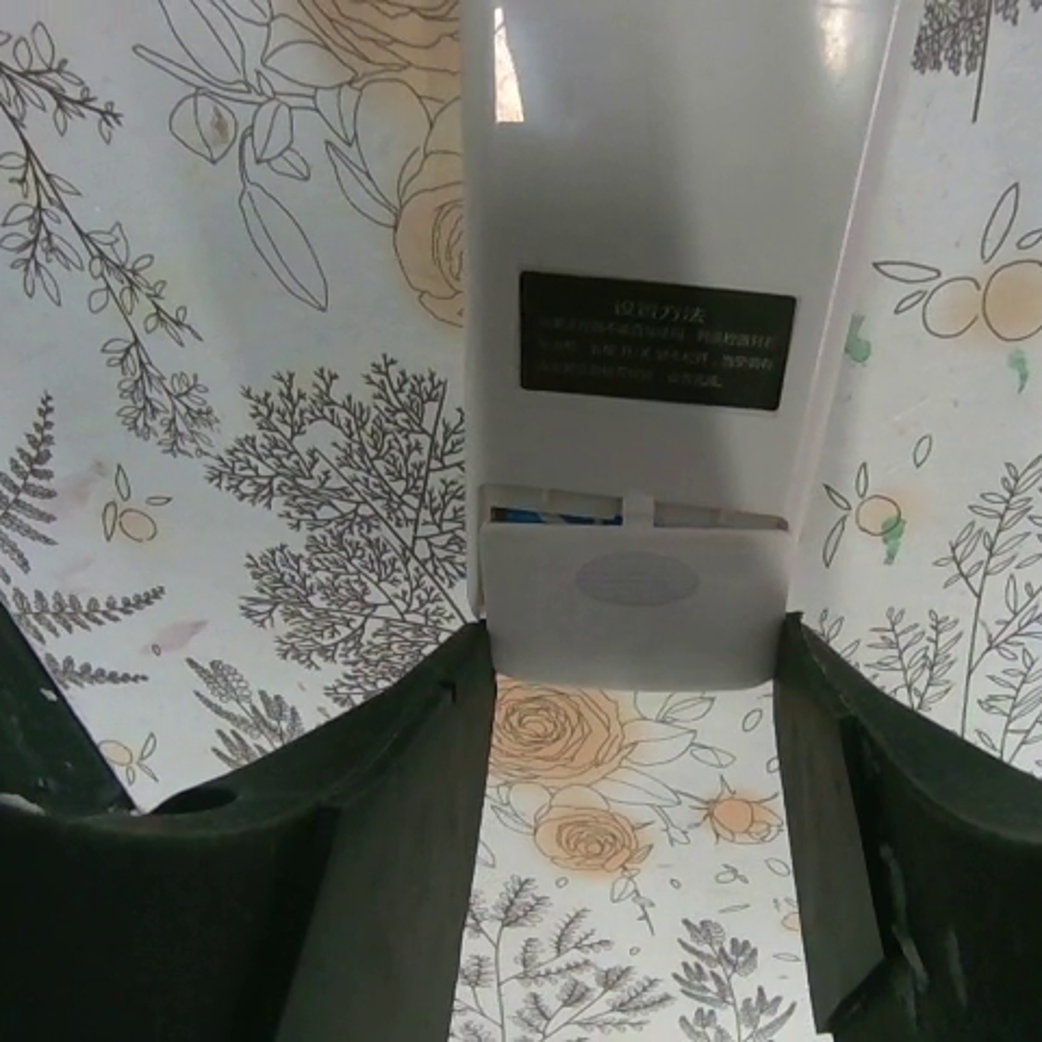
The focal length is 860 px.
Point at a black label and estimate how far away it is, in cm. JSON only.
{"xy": [608, 337], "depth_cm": 11.6}
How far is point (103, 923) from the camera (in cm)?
4.7
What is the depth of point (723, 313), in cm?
11.3
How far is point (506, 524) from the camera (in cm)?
13.2
